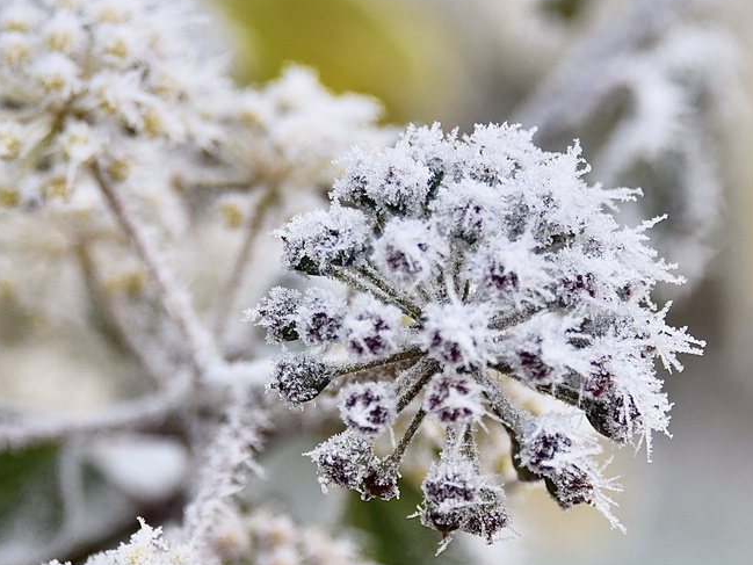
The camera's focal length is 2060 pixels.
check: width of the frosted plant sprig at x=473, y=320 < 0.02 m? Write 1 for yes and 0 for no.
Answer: 0
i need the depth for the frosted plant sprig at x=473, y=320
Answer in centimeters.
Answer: Somewhere near 18.2 cm.
